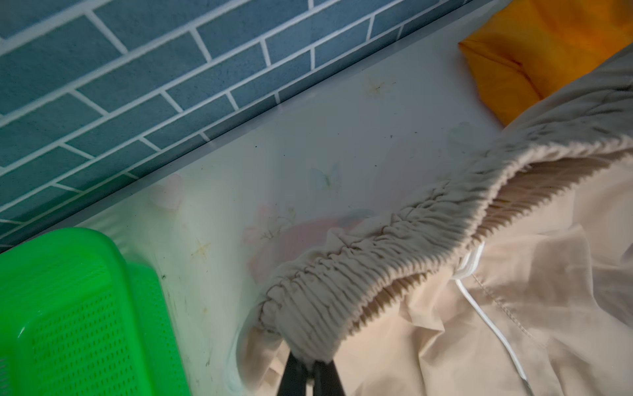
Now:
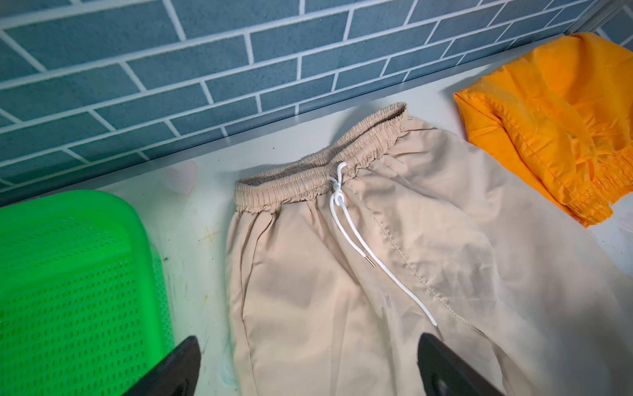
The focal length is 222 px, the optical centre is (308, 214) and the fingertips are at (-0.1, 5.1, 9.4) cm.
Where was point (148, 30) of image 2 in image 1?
[85, 51]
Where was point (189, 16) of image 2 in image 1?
[122, 25]
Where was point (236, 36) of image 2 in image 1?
[182, 35]
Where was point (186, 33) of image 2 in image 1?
[125, 45]
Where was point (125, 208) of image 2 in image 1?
[102, 240]
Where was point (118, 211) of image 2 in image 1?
[97, 244]
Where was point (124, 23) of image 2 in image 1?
[56, 50]
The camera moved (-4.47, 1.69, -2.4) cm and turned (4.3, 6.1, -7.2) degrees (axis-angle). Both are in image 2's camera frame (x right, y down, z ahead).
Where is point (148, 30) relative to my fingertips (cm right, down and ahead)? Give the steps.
Same point in image 1: (85, 51)
Lens distortion: small
Corrected for the turn = (85, 51) rotated by (-4.3, -6.1, 7.2) degrees = (71, 30)
Disparity in x = 71 - 148 = -77 px
Pixels from centre = 71 - 308 = -237 px
Depth = (focal length · move right - pixels from centre · move ahead) / disparity = (222 · (-4.47) - (-237) · (-2.4)) / (-77) = (-992.34 - 568.8) / (-77) = -1561.14 / (-77) = 20.3 cm
Right of the camera ≈ -14.6 cm
Down from the camera ≈ -15.7 cm
Offset = (right, down, depth) - fingertips = (-14.6, -15.7, 20.3) - (-0.1, 5.1, 9.4) = (-14.5, -20.8, 10.9) cm
Would the fingertips close on that exact spot? no
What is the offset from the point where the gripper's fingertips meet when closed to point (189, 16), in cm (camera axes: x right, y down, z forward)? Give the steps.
Same point in image 1: (122, 25)
Lens distortion: small
Corrected for the turn = (122, 25) rotated by (-4.3, -6.1, 7.2) degrees = (118, 13)
Disparity in x = 118 - 189 = -71 px
Pixels from centre = 118 - 308 = -190 px
Depth = (focal length · move right - pixels from centre · move ahead) / disparity = (222 · (-4.47) - (-190) · (-2.4)) / (-71) = (-992.34 - 456) / (-71) = -1448.34 / (-71) = 20.4 cm
Right of the camera ≈ -10.9 cm
Down from the camera ≈ -17.0 cm
Offset = (right, down, depth) - fingertips = (-10.9, -17.0, 20.4) - (-0.1, 5.1, 9.4) = (-10.8, -22.1, 11.0) cm
Would the fingertips close on that exact spot? no
